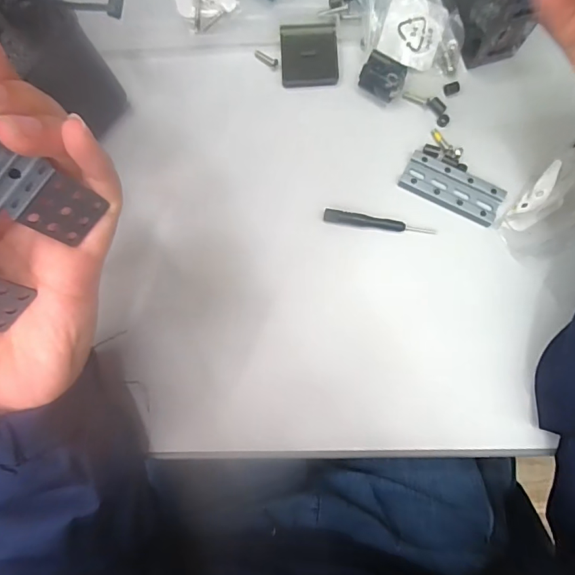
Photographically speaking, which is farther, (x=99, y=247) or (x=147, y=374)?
(x=147, y=374)

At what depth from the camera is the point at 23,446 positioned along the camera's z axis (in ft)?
0.593

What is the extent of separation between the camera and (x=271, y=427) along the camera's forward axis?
0.260m

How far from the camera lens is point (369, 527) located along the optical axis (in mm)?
369

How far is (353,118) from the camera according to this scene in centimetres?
29.4

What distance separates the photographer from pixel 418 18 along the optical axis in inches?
11.12

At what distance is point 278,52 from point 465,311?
21.2cm

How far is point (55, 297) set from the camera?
6.76 inches

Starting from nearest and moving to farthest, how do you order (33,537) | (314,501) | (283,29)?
1. (33,537)
2. (283,29)
3. (314,501)

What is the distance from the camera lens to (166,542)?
1.068 feet

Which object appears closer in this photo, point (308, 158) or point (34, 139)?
point (34, 139)

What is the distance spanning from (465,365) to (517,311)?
47 millimetres

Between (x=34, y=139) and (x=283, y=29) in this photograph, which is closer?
(x=34, y=139)

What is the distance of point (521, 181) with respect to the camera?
28.2 cm

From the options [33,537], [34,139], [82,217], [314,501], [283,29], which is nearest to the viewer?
[34,139]

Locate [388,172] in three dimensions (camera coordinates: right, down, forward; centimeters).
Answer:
(6.7, -7.5, 28.7)

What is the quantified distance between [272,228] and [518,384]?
183mm

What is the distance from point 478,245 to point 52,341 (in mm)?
247

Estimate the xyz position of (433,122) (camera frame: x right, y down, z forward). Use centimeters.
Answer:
(9.7, -10.9, 29.0)

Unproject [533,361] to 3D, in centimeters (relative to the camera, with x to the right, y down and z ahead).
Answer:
(15.3, 4.7, 26.4)

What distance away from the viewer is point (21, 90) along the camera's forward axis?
0.152m

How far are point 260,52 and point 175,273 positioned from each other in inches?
6.35

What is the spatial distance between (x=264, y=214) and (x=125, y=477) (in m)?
0.178
